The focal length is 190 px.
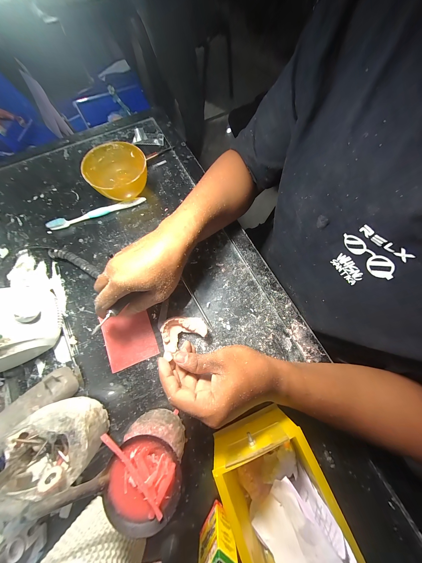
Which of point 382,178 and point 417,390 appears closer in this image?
point 382,178

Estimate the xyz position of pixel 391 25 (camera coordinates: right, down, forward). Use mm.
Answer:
(146, -206, 155)

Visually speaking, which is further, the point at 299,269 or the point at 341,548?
the point at 299,269

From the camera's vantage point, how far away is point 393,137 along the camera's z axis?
164 mm

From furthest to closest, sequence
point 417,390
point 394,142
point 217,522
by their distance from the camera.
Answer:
point 417,390
point 217,522
point 394,142

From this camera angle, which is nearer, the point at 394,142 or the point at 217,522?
the point at 394,142

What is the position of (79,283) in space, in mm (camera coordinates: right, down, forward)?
(-233, 4, 342)

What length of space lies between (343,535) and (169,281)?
0.987 ft

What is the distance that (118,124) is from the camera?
46.3 centimetres

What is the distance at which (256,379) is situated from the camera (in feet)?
0.687

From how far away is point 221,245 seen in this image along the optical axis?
36.8 cm

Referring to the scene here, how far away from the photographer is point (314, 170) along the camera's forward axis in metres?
0.235

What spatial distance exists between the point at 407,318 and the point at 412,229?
9.6 cm

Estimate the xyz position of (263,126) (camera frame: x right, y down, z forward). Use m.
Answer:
(0.078, -0.229, 0.285)

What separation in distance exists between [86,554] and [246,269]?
1.209 feet

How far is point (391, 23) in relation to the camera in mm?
155

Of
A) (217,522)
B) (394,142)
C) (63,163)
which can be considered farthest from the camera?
(63,163)

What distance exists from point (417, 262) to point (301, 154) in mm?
180

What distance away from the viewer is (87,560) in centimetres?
16.8

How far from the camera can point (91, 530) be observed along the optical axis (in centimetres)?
19.4

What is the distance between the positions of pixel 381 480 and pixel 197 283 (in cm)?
38.1

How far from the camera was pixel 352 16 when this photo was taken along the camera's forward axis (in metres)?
0.171

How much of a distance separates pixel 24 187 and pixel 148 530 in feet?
1.890
